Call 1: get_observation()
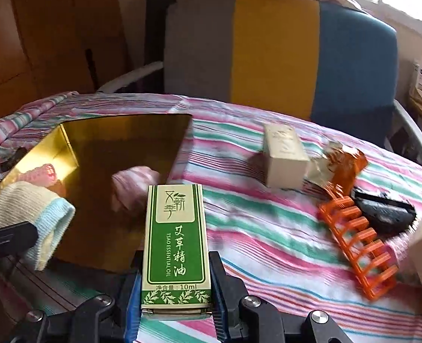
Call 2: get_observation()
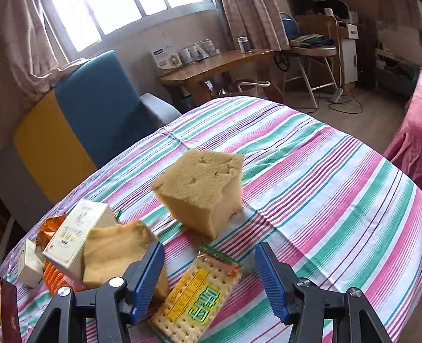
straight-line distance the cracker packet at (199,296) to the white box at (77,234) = 14cm
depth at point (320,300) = 5cm
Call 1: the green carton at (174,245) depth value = 10cm
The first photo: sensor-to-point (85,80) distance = 117cm
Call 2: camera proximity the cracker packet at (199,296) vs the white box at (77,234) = the cracker packet
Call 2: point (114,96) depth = 80cm
